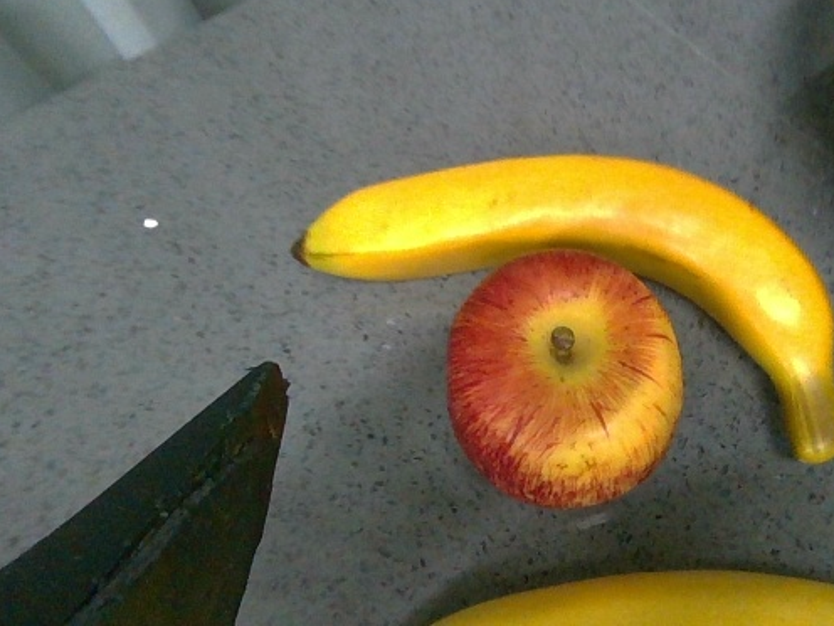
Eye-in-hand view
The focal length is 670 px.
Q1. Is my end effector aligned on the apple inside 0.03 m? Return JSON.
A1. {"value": false}

